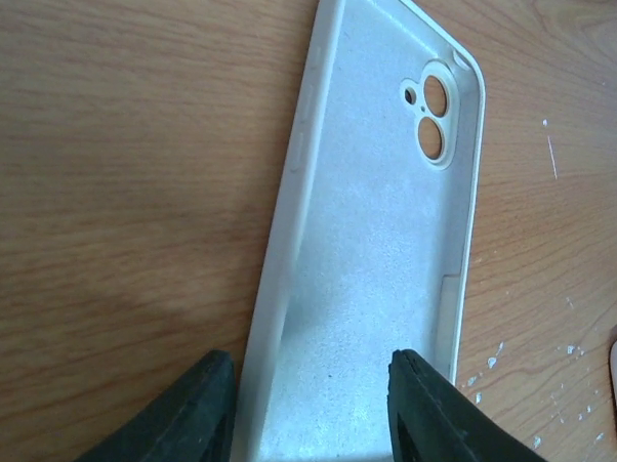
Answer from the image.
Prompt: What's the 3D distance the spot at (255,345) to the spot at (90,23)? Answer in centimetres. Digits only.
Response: 8.0

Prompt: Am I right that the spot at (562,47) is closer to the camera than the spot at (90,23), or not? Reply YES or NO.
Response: NO

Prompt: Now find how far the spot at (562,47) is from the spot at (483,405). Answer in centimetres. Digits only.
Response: 20.4

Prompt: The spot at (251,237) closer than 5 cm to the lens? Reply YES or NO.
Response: NO

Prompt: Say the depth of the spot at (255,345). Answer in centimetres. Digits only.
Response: 9.8

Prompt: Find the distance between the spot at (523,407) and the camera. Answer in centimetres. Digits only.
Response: 18.6

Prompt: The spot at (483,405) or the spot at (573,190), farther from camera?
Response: spot at (573,190)

